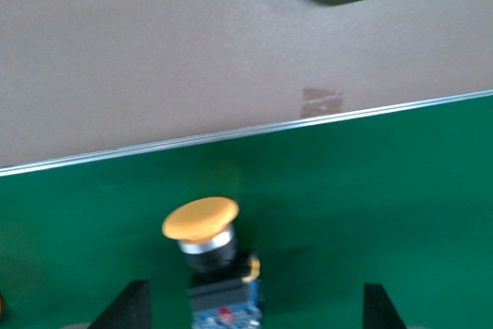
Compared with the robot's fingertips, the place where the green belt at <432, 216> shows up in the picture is higher.
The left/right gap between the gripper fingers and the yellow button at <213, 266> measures 2.5 centimetres to the left.
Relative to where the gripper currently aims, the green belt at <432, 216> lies 9.7 centimetres to the right and 2.2 centimetres up.
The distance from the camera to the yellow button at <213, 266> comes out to 18.4 centimetres.
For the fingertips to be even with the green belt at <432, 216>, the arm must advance 4.8 centimetres.
